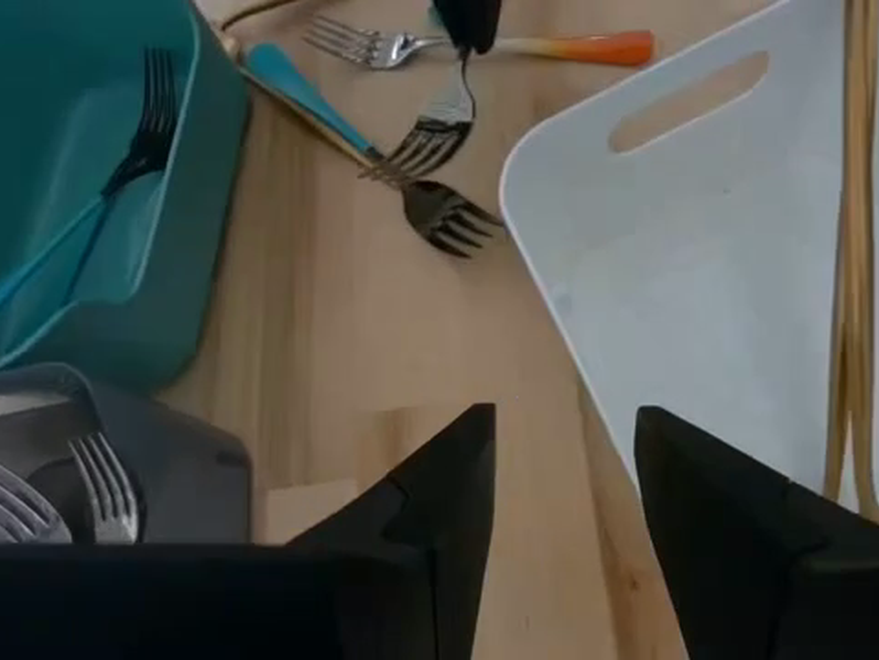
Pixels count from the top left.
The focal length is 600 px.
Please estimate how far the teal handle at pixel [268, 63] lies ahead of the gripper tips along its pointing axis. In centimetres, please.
About 25.0 cm.
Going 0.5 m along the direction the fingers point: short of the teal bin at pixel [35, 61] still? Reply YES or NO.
NO.
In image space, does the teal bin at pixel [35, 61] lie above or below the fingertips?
Above.
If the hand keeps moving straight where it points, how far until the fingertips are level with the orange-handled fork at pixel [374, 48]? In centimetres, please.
About 24.2 cm.
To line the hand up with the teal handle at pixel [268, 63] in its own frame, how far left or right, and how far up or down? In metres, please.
0.147 m left / 0.085 m up.
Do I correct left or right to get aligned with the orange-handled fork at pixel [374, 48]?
Left.
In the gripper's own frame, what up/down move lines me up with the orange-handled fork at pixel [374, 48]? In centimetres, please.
9.1 cm up.
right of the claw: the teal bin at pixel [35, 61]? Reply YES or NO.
NO.
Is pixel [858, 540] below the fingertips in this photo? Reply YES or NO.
YES.
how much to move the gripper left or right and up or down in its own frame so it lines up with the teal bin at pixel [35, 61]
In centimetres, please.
25.5 cm left / 8.4 cm up.
